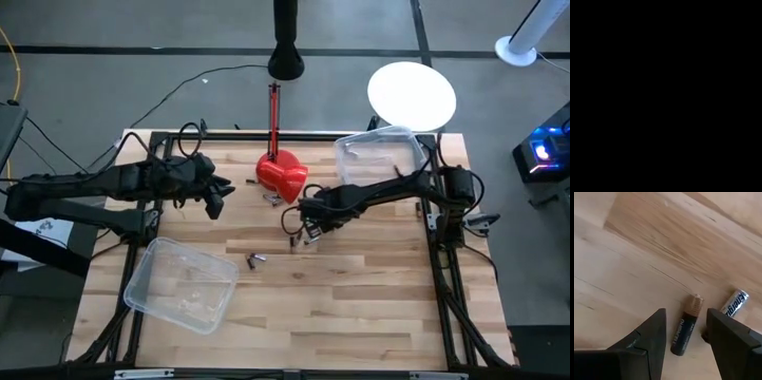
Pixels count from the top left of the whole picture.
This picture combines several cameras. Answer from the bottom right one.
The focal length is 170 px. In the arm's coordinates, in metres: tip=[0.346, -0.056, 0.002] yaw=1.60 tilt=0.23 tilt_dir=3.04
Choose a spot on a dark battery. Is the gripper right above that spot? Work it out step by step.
Dark battery: at (686, 332)
Where the gripper would land: (687, 311)
Gap right in the picture ≈ 0.000 m
Gap up in the picture ≈ -0.015 m
Picture right, in the arm's axes = (cos(yaw), sin(yaw)) = (cos(1.60), sin(1.60)) = (-0.029, 1.000)
Picture up, in the arm's axes = (-sin(yaw), cos(yaw)) = (-1.000, -0.029)
Move = gap right × picture right + gap up × picture up = 0.000 × (-0.029, 1.000) + (-0.015) × (-1.000, -0.029) = (0.015, 0.000) m
Goal = tip + move = (0.346, -0.056) + (0.015, 0.000) = (0.361, -0.056) m
Distance to move = √(0.015² + 0.000²) = 0.015 m
Lined up (within 0.02 m)? 0.015 < 0.02, so yes
